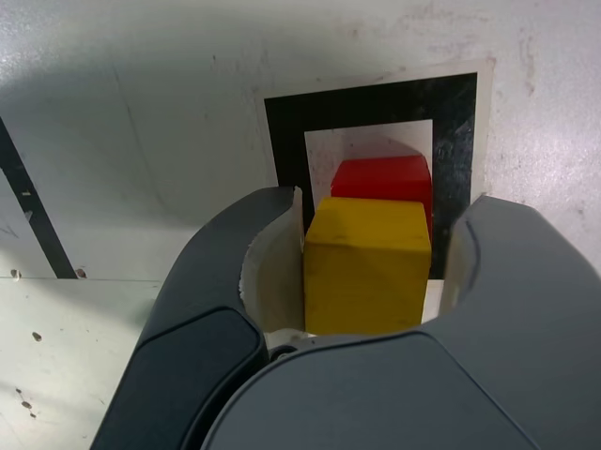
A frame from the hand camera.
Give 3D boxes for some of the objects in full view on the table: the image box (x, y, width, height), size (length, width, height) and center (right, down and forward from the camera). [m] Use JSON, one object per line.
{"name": "red block", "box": [331, 155, 101, 85], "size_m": [0.039, 0.021, 0.040], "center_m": [0.037, -0.018, 0.168]}

